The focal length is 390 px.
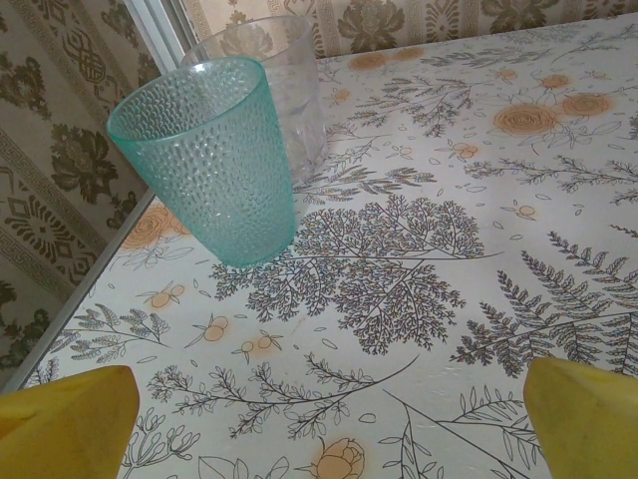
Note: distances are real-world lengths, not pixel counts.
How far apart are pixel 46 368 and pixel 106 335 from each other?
0.035m

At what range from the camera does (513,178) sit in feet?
0.768

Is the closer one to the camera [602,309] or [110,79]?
[602,309]

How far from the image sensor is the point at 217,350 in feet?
0.647

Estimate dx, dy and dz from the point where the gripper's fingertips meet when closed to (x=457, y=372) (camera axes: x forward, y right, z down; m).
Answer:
(0.070, 0.055, 0.022)

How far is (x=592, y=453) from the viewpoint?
0.072 meters

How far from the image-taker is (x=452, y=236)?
0.703ft

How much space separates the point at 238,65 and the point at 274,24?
0.088 metres

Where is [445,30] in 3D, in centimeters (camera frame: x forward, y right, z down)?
(39.1, 12.5, -21.3)

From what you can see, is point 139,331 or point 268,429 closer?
point 268,429

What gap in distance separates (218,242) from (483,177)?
0.165 metres

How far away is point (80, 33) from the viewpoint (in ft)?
1.113

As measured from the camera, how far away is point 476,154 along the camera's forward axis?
0.258m

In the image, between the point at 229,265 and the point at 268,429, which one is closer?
the point at 268,429

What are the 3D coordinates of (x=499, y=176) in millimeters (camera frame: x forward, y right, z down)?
(238, 109, -39)

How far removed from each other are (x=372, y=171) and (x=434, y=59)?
0.171 metres

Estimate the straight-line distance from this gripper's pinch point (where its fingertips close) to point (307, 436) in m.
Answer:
0.081

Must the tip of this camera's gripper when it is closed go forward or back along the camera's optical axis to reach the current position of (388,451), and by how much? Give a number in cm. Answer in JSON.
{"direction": "forward", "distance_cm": 5.5}

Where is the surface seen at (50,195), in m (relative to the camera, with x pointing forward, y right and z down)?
(0.312, -0.221, -0.036)

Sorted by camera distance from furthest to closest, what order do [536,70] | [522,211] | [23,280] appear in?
[536,70]
[23,280]
[522,211]

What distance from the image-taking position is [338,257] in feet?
0.728

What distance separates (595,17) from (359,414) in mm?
415

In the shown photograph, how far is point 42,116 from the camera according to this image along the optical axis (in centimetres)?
30.6

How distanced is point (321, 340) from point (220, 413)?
56mm

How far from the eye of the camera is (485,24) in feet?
1.245

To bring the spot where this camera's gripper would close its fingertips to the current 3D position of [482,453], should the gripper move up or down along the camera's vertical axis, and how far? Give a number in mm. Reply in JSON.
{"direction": "down", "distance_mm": 44}

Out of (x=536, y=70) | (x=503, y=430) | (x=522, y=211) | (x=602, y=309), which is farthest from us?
(x=536, y=70)
